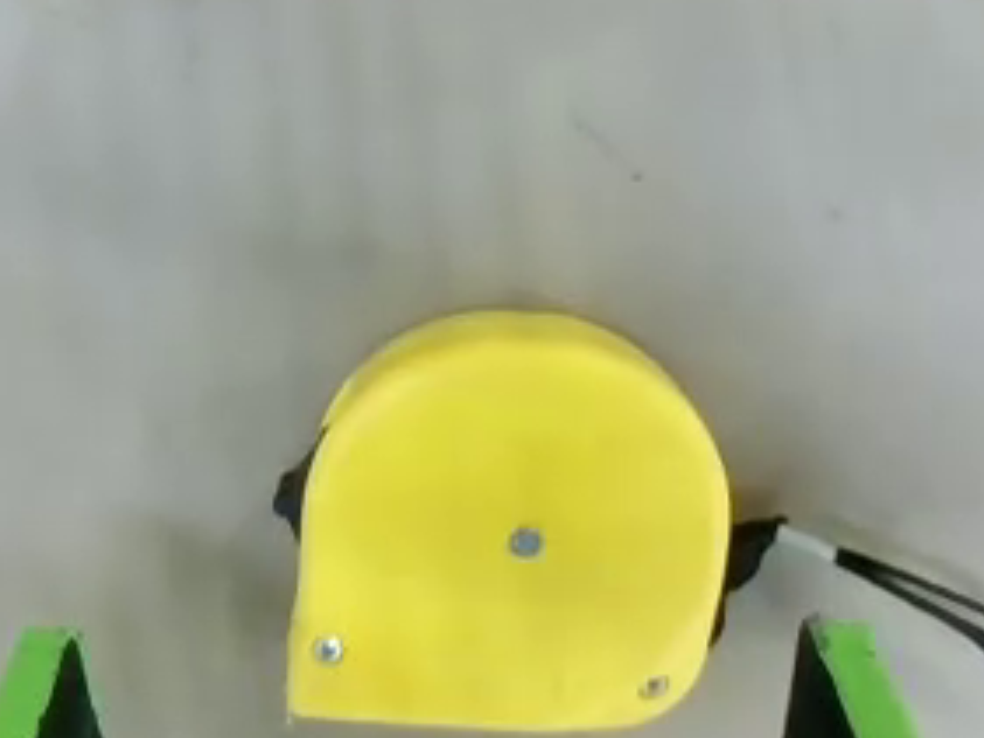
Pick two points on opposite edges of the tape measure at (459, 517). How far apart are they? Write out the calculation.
Actual span ≈ 5.7 cm
Edge pixels: (303, 511), (730, 529)
Apparent span = √((730 - 303)² + (529 - 511)²) = 427 px
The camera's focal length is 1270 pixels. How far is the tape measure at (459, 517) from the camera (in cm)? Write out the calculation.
Distance from the camera = focal length × actual span / apparent span = 1270 × 5.7 / 427 = 17.0 cm
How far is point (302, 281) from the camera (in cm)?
17.9
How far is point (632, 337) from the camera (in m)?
0.181
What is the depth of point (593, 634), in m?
0.167
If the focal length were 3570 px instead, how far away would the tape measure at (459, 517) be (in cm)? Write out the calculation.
Distance from the camera = focal length × actual span / apparent span = 3570 × 5.7 / 427 = 47.7 cm
